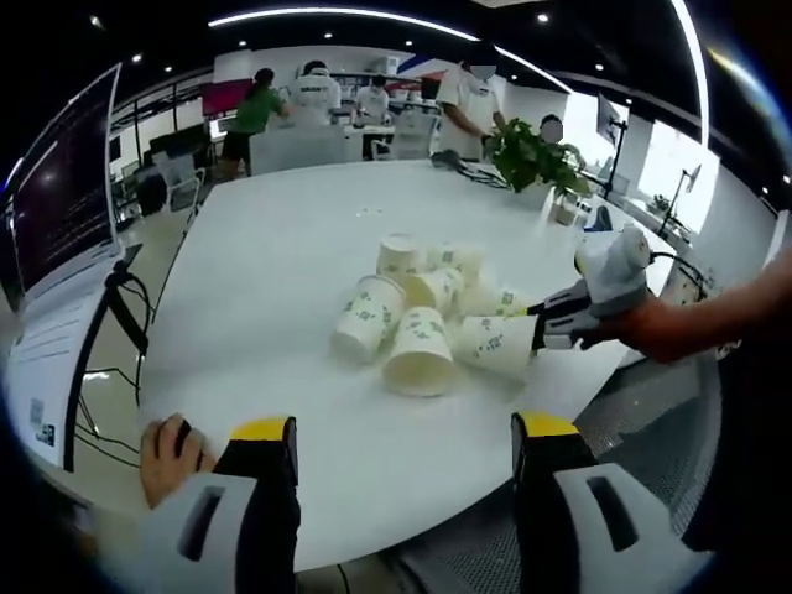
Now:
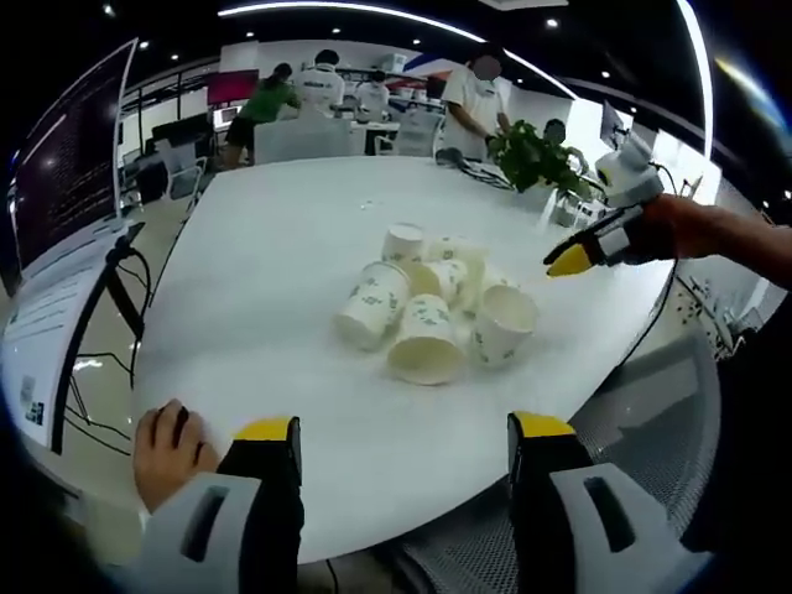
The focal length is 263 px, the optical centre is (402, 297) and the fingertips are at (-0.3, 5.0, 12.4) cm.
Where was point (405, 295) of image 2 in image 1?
[399, 308]
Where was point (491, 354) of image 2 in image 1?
[488, 362]
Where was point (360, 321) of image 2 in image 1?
[355, 336]
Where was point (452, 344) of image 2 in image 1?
[446, 357]
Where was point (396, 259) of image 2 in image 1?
[390, 270]
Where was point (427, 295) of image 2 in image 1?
[421, 307]
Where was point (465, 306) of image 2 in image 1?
[461, 314]
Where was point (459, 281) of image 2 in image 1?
[455, 290]
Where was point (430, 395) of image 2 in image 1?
[426, 407]
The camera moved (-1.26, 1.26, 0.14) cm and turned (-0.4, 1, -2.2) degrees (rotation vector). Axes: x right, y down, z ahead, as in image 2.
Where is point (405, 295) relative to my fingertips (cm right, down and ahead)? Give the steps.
Same point in image 1: (399, 308)
Lens distortion: small
With the camera's turn undone = (399, 308) rotated by (0.4, -1, 2.2) degrees = (394, 306)
Parallax in x = 394 - 405 = -11 px
Pixels from centre = 394 - 402 = -8 px
Depth = (focal length · move right - pixels from centre · move ahead) / parallax = (263 · (-1.26) - (-8) · 0.14) / (-11) = (-331.38 - (-1.12)) / (-11) = -330.26 / (-11) = 30.0 cm
Right of the camera = (x - centre x) · depth / focal length = (405 - 402) · 30.0 / 263 = 0.3 cm
Down from the camera = (y - centre y) · depth / focal length = (295 - 297) · 30.0 / 263 = -0.2 cm
From the fingertips = (right, down, depth) - fingertips = (0.3, -0.2, 30.0) - (-0.3, 5.0, 12.4) = (0.6, -5.2, 17.6) cm
Between the fingers? no
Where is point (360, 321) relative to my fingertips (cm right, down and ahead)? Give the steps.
Same point in image 1: (355, 336)
Lens distortion: too large to triangulate
Depth by eye ≈ 26.4 cm
Right of the camera = (x - centre x) · depth / focal length = (360 - 402) · 26.4 / 263 = -4.2 cm
Down from the camera = (y - centre y) · depth / focal length = (321 - 297) · 26.4 / 263 = 2.4 cm
From the fingertips = (right, down, depth) - fingertips = (-4.2, 2.4, 26.4) - (-0.3, 5.0, 12.4) = (-3.9, -2.6, 14.0) cm
Between the fingers? no
